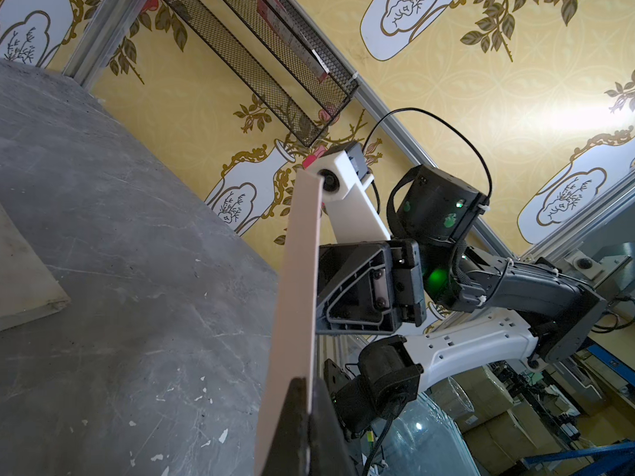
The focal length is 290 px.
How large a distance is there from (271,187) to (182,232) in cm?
26.3

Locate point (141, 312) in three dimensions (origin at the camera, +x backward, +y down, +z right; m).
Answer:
(-0.327, 0.080, -0.205)

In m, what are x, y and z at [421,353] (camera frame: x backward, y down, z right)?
(-0.426, 0.154, 0.147)

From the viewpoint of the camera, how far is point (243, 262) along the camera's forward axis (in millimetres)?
590

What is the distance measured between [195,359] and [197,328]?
1.69 inches

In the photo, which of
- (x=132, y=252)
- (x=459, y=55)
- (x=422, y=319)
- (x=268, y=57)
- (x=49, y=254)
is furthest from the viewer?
(x=459, y=55)

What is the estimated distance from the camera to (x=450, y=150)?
68.0 centimetres

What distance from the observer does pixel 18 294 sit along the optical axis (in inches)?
9.30

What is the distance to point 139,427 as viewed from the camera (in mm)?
250

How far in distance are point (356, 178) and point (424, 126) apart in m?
0.539

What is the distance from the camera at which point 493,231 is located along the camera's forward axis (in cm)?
72.6

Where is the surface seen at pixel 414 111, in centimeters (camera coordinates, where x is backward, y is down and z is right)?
(-65.6, -26.6, 21.4)

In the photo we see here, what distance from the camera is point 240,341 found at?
1.393 feet

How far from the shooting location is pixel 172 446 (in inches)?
10.28

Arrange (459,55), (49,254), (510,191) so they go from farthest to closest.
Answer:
(510,191), (459,55), (49,254)

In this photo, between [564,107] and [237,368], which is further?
[564,107]

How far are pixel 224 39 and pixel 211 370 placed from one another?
0.587 metres

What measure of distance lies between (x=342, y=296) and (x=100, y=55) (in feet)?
2.409

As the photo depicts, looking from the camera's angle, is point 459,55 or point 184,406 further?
point 459,55

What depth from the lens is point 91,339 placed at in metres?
0.265

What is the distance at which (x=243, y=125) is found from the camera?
0.659 meters

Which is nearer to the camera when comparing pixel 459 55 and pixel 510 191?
pixel 459 55

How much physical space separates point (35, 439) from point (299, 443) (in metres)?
0.247
